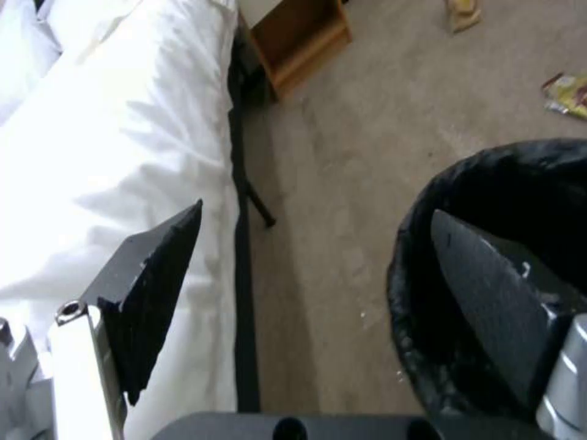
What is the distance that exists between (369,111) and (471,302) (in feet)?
3.20

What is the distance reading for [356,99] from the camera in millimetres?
1098

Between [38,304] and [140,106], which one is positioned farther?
[140,106]

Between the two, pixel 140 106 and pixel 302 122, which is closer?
pixel 140 106

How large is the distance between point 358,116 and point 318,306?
0.55 meters

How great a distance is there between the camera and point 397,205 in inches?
29.81

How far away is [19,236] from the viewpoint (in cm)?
18.8

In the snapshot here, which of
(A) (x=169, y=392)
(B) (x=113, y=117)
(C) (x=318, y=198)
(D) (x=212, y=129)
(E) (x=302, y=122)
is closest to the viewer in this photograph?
(A) (x=169, y=392)

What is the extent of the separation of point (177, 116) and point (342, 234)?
1.694 feet

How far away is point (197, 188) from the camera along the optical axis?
37.6cm

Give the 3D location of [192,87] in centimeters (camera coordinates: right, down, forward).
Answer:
(-17.0, -16.9, 49.6)

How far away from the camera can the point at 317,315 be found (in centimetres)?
72.1

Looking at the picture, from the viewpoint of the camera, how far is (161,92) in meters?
0.40

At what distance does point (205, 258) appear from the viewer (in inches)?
13.38

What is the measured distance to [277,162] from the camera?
1173 mm

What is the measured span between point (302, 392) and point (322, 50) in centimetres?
114.6

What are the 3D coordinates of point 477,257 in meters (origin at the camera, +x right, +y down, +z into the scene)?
(0.067, 0.010, 0.109)

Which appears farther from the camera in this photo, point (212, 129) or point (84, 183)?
point (212, 129)

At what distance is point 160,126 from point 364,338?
19.35 inches

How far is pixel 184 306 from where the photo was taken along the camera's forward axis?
0.27m

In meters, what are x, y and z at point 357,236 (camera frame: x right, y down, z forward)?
(0.164, 0.028, 0.777)

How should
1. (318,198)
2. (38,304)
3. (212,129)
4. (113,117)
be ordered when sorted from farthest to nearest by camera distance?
(318,198)
(212,129)
(113,117)
(38,304)

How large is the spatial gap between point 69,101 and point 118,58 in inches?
4.24
